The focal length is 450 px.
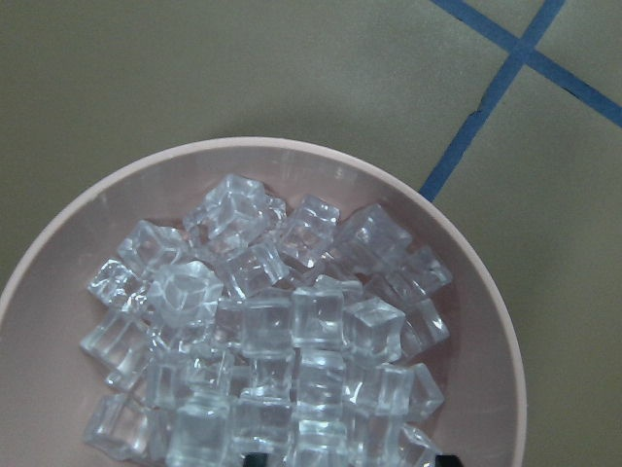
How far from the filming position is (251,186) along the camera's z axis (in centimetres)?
19.9

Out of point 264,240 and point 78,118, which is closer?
point 264,240

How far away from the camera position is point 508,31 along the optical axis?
0.262m

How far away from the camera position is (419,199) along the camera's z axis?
163 millimetres

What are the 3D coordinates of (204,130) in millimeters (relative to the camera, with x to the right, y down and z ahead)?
(-63, -59, 262)

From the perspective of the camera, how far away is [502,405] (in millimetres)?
173

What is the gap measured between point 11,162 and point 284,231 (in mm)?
176

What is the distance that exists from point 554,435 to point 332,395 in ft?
0.509

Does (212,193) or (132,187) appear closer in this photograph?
(132,187)

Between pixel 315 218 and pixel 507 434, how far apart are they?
11.7cm

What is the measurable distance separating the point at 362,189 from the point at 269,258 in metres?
0.055

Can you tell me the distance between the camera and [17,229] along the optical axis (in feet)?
0.858

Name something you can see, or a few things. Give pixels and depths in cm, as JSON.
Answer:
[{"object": "ice", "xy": [291, 331], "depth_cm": 19.9}, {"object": "bowl", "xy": [291, 145], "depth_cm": 16.3}]

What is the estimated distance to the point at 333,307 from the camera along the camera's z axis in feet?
0.652

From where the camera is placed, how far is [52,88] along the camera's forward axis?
0.261 m

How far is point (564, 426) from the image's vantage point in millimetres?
263

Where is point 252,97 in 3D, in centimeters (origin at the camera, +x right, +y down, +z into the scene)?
(-3.5, -7.8, 26.1)

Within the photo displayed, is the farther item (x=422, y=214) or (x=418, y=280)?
(x=418, y=280)
